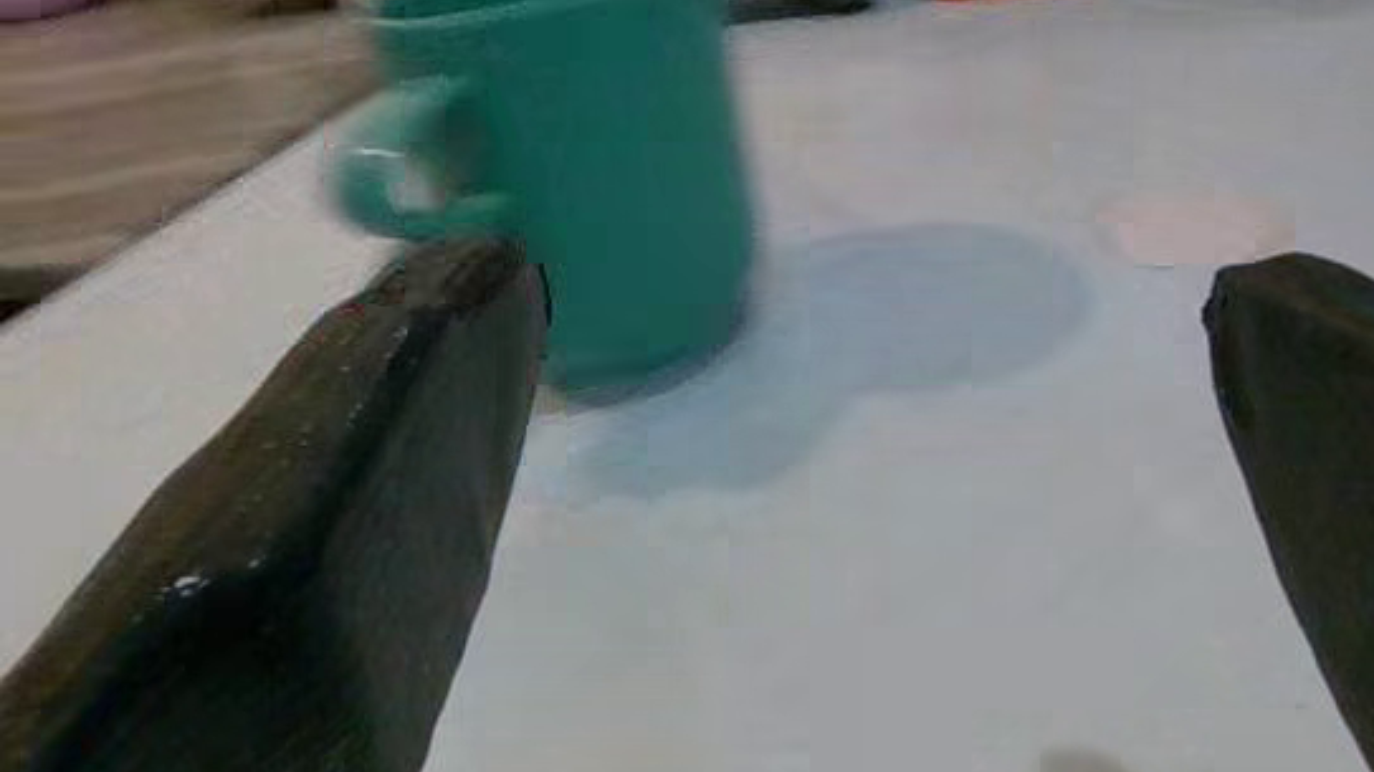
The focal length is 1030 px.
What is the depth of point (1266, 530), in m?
0.093
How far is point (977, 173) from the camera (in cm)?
33.9
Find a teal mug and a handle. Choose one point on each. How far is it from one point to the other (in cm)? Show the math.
Teal mug: at (560, 92), depth: about 20.8 cm
Handle: at (401, 122), depth: about 19.3 cm
Offset in the image plane: about 2.8 cm
Depth offset = 20.8 - 19.3 = 1.5 cm
Straight-line distance = sqrt(offset in the image plane^2 + depth offset^2) = sqrt(2.8^2 + 1.5^2) = 3.2 cm
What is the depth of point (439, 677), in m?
0.077
